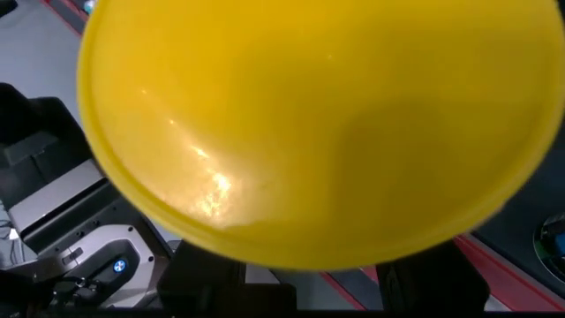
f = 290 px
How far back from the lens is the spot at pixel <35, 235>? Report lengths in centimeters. 43.0 cm
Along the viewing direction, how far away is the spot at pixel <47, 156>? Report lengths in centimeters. 48.3 cm
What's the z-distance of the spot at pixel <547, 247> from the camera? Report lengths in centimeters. 22.8 cm
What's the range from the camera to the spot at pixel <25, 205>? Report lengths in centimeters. 44.6 cm
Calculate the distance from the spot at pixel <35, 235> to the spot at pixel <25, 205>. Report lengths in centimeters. 5.3 cm
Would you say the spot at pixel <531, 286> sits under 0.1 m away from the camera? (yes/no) no
